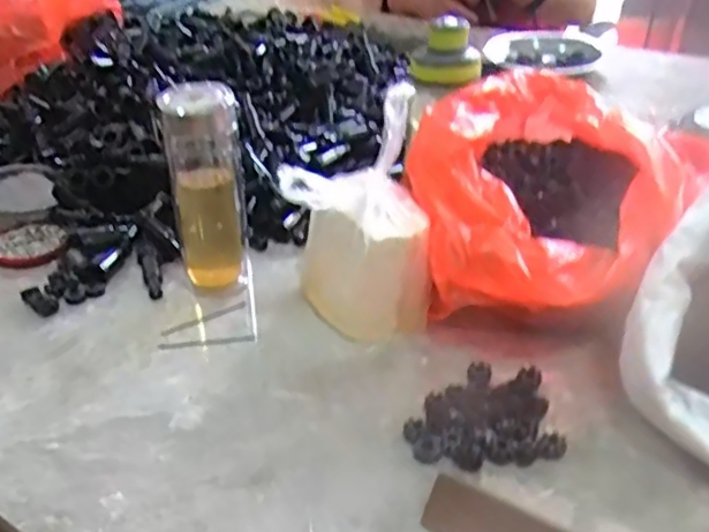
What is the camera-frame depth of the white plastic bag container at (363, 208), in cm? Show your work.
Edge pixels: (389, 87), (414, 332)
Actual span across the view ≈ 20.5 cm
Apparent span = √((414 - 389)² + (332 - 87)²) = 246 px
Focal length ≈ 730 px
Distance from the camera = focal length × actual span / apparent span = 730 × 20.5 / 246 = 60.8 cm
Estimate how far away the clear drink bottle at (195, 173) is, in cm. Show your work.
Edge pixels: (191, 82), (226, 288)
Actual span across the view ≈ 18.7 cm
Apparent span = √((226 - 191)² + (288 - 82)²) = 209 px
Distance from the camera = focal length × actual span / apparent span = 730 × 18.7 / 209 = 65.3 cm
